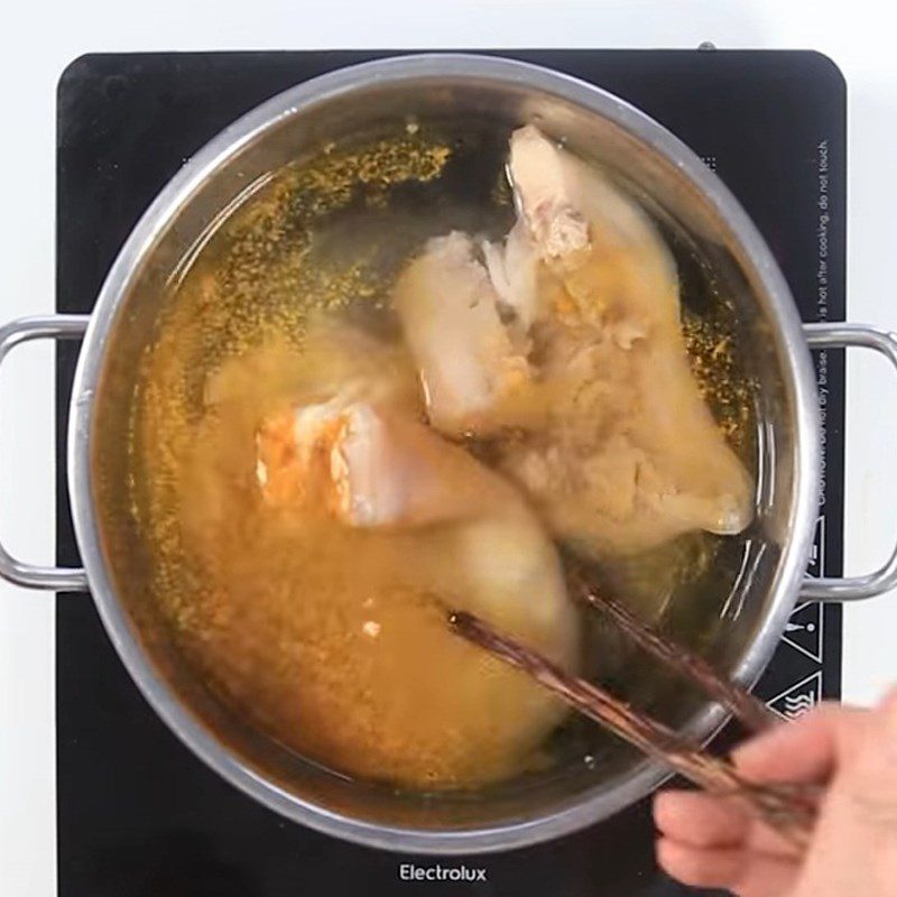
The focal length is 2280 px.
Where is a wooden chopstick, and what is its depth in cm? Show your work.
Pixel: (647, 732)
Endpoints: (449, 615), (808, 830)
Size in pixels = sqrt((808 - 449)^2 + (830 - 615)^2) = 418 px
Real size: about 12.6 cm
Depth = focal length * real size / size in pixels = 2280 * 12.6 / 418 = 68.7 cm
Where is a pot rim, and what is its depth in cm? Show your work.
Pixel: (91, 384)
Endpoints: (377, 843), (483, 58)
Size in pixels = sqrt((483 - 377)^2 + (843 - 58)^2) = 792 px
Real size: about 24.7 cm
Depth = focal length * real size / size in pixels = 2280 * 24.7 / 792 = 71.1 cm
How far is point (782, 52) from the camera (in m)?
0.770
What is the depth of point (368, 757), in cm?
75.6
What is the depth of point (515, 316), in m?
0.748
